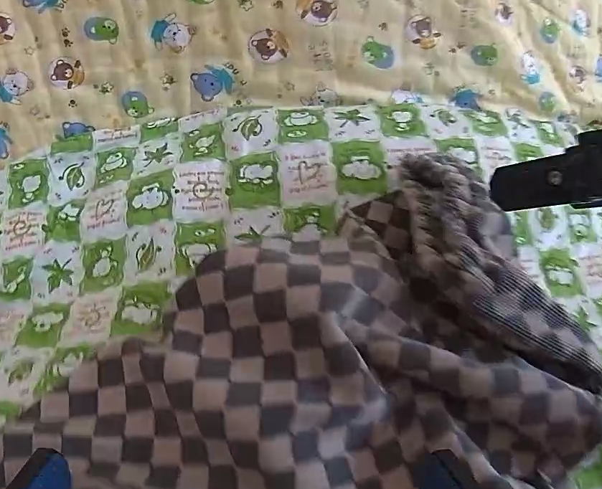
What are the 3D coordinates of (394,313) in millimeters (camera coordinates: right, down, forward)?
(48, 34, 220)

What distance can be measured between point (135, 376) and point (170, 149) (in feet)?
0.675

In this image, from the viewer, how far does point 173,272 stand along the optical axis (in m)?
0.300

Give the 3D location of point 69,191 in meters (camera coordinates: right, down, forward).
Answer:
(-0.190, -0.051, 0.333)

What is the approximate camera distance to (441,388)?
200 millimetres

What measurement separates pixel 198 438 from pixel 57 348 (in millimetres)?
136

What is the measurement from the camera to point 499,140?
35.0 centimetres

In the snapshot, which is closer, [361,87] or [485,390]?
[485,390]

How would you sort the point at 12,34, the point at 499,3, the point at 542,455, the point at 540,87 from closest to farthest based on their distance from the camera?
the point at 542,455, the point at 12,34, the point at 499,3, the point at 540,87

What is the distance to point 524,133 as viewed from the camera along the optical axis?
0.363 meters

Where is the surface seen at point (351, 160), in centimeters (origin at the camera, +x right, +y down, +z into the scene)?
(3.9, -6.4, 32.8)

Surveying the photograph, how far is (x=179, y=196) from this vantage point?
325mm

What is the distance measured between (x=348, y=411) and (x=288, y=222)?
15.7cm

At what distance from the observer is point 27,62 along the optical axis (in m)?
0.295

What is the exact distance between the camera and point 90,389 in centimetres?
20.5

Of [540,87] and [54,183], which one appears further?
[540,87]

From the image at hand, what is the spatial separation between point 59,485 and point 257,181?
0.264m

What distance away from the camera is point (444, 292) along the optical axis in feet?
0.701

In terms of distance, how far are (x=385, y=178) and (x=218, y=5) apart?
187 mm

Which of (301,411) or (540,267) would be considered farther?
(540,267)

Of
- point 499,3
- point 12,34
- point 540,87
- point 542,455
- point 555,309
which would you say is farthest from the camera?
point 540,87

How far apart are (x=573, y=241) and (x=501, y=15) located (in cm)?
20.8

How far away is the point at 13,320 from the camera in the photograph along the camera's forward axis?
276 mm
